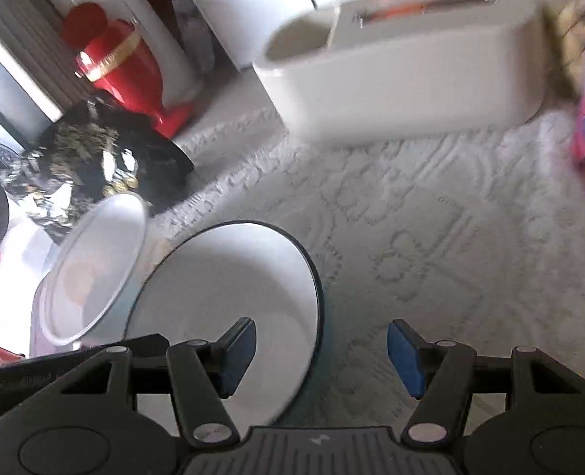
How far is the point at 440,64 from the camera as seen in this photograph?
8.63 inches

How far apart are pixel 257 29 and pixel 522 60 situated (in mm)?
1429

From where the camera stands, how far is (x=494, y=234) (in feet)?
0.71

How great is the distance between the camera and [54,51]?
44.27 inches

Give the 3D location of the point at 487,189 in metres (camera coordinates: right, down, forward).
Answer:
(0.140, -0.035, 0.236)

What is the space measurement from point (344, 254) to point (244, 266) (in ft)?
0.26

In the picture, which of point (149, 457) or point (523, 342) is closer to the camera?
point (149, 457)

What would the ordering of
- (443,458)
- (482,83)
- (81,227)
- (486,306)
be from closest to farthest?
1. (443,458)
2. (486,306)
3. (482,83)
4. (81,227)

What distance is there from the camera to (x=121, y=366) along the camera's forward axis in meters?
0.08

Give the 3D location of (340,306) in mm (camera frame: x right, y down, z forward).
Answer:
(32, 47, 243)

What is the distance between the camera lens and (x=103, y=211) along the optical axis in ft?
1.05

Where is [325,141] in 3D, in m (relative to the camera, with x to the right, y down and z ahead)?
(0.029, -0.086, 0.317)

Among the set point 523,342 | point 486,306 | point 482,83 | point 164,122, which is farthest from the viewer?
point 164,122

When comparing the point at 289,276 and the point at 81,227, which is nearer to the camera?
the point at 289,276

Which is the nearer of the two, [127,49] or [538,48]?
[538,48]

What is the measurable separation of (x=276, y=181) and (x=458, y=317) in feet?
0.69

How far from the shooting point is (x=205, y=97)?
60.66 inches

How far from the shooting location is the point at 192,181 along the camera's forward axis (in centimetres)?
40.9

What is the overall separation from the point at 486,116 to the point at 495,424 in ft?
0.86

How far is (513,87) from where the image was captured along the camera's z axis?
0.704ft

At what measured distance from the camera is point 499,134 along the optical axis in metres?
0.26

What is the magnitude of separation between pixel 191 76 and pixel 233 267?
1622 millimetres

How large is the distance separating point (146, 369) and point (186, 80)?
1.71 m
